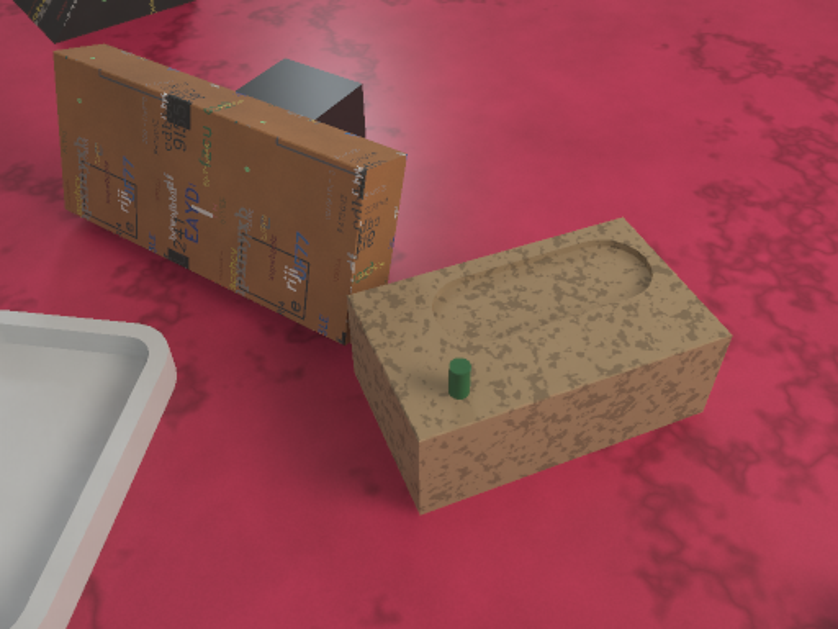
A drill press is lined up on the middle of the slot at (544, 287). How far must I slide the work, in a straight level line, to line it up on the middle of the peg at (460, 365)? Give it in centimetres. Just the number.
5.6
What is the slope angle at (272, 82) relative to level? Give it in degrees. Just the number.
0
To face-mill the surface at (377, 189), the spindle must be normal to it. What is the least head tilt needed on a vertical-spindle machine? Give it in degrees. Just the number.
90
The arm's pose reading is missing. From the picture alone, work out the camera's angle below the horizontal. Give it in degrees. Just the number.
46
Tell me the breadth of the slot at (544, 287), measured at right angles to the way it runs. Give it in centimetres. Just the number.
3.2
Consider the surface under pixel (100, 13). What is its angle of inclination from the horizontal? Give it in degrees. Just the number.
90
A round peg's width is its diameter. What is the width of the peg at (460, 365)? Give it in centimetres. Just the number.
0.7
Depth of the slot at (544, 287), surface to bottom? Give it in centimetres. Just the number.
0.3
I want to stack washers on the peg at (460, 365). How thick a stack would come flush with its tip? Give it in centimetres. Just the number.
1.2
